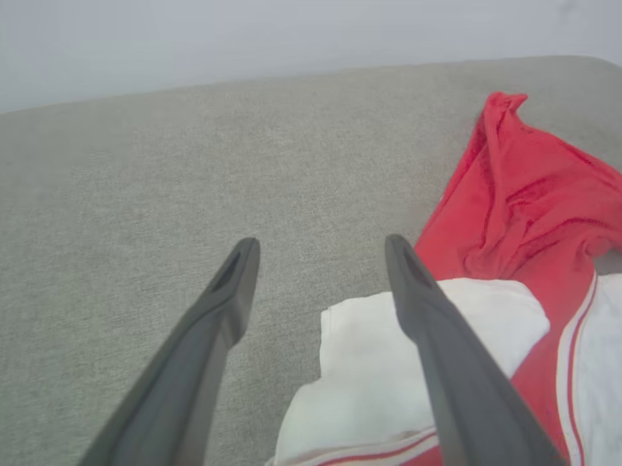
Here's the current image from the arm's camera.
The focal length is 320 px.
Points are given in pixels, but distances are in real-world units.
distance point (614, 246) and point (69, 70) Close to 28.9 inches.
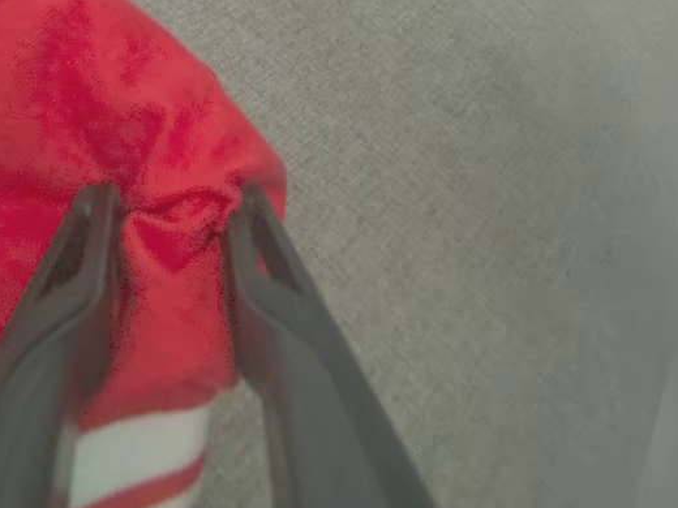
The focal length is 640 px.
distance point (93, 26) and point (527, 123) Close to 7.6 inches.
